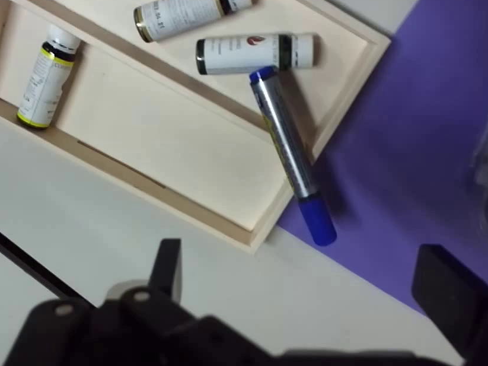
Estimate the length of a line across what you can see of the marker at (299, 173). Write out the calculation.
Real size ≈ 12.9 cm
Edge pixels: (259, 70), (327, 244)
Size in the image = sqrt((327 - 259)^2 + (244 - 70)^2) = 187 px
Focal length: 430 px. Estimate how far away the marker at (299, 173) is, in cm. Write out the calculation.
Depth = focal length * real size / size in the image = 430 * 12.9 / 187 = 29.7 cm
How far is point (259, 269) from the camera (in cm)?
38.3
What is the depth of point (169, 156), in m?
0.35
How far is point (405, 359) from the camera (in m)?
0.10
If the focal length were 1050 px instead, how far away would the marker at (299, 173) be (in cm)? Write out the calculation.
Depth = focal length * real size / size in the image = 1050 * 12.9 / 187 = 72.4 cm
